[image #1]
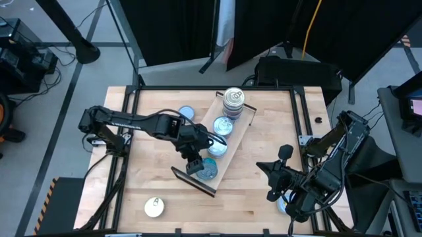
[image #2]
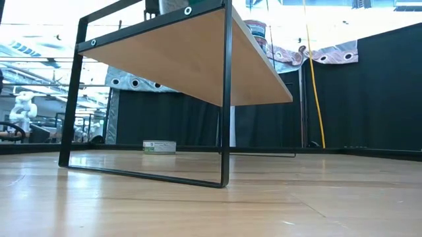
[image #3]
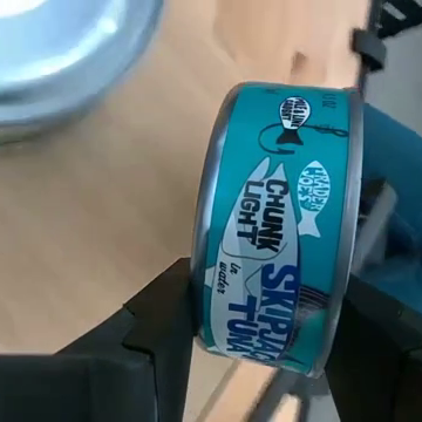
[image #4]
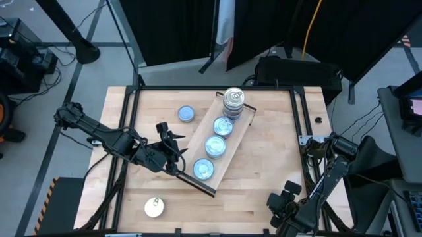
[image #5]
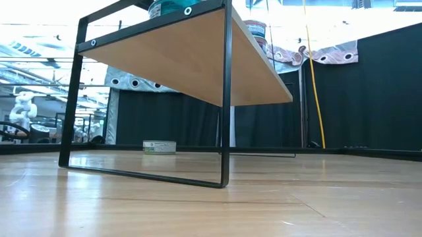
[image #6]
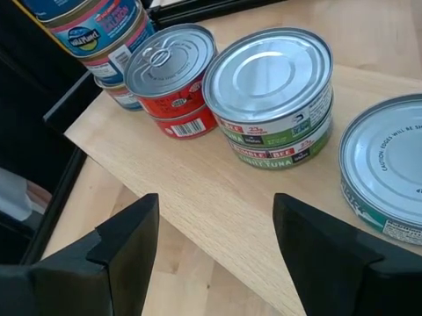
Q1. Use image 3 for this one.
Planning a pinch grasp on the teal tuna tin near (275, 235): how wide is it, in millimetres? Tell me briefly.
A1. Just about 34 mm.

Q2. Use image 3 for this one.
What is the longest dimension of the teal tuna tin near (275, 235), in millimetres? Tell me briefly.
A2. Probably 68 mm.

